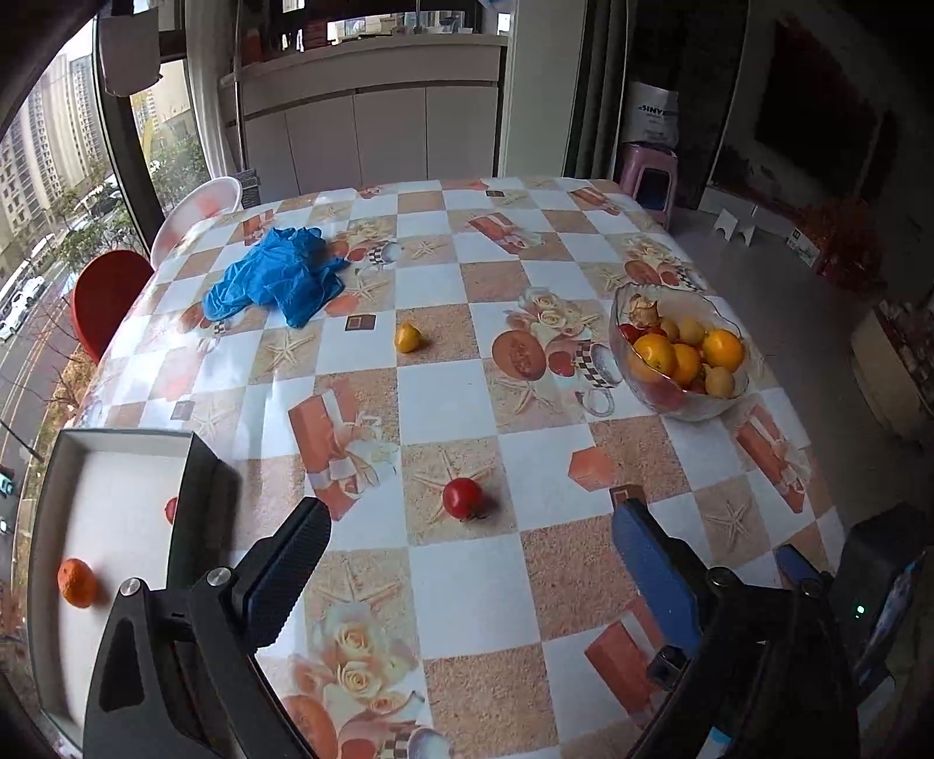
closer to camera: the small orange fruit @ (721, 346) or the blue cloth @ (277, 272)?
the small orange fruit
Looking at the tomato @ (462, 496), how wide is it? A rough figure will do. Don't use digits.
one inch
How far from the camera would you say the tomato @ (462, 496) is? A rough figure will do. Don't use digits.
seven inches
